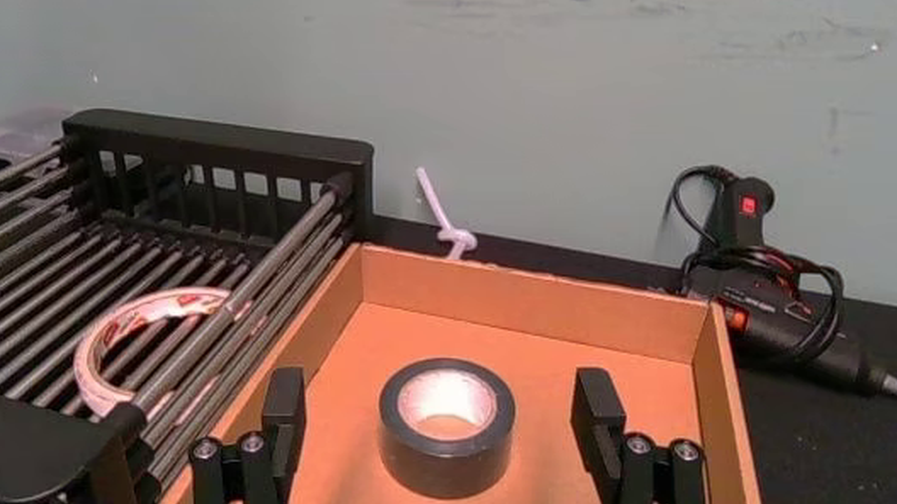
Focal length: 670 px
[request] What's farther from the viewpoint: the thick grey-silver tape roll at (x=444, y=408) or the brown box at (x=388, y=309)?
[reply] The brown box.
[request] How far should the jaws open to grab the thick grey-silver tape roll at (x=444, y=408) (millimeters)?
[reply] Approximately 55 millimeters.
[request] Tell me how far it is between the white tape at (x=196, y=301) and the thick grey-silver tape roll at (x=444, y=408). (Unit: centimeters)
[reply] Approximately 14.9 centimeters.
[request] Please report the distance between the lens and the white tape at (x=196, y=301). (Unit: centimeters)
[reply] Approximately 36.6 centimeters.
